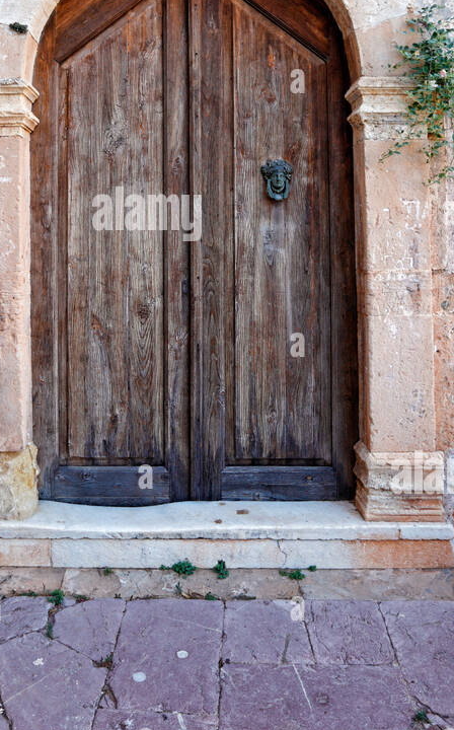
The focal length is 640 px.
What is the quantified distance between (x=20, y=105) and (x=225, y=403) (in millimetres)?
1648

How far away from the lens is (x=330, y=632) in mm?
2599

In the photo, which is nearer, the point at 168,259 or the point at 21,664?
the point at 21,664

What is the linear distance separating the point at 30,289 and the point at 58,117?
833mm

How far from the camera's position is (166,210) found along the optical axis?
2948 mm

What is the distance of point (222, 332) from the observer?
3.05m

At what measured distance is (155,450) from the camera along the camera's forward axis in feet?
10.2

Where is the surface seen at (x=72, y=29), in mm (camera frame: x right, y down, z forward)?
(-734, -1606, 2801)

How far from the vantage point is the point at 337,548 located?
9.62ft

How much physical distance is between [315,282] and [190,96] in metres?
1.06

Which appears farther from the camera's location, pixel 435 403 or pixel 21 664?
pixel 435 403

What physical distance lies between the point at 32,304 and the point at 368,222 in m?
1.56

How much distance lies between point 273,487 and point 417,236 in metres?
1.32

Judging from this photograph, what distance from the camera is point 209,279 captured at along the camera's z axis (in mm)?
3007

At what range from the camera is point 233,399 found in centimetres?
312

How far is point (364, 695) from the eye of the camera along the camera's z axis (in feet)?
7.60

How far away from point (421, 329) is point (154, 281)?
1190mm

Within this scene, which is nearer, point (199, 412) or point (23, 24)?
point (23, 24)

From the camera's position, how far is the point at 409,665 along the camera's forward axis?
97.1 inches

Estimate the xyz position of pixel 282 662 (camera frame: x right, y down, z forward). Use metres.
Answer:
(0.17, 0.99, 2.42)

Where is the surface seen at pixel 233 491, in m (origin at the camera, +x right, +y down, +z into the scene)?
(0.01, 0.57, 3.17)
